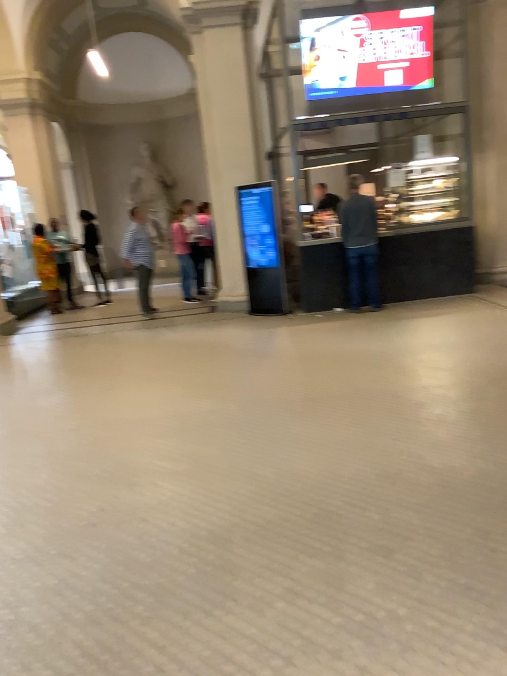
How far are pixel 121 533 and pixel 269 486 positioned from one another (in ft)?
2.63

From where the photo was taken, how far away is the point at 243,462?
3.34 m

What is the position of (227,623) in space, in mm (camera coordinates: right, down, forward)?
(-101, 1053, 2059)

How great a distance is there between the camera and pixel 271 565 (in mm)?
2357

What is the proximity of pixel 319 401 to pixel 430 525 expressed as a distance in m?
1.77

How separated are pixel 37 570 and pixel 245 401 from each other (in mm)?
2152

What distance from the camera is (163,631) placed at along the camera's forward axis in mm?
2049

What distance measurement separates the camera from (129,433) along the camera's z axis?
4.00 meters

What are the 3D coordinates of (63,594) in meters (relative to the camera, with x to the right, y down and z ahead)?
(-0.79, 1.06, 2.31)

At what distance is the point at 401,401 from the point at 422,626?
223 centimetres

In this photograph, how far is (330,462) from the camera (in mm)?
3234

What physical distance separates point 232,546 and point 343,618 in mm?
650

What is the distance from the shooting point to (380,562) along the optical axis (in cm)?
230

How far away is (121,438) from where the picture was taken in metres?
3.92

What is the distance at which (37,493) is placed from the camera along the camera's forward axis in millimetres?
3242

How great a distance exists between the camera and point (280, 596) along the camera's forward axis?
2.16 meters

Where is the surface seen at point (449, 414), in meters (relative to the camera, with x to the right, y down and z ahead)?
(1.29, 0.52, 3.74)
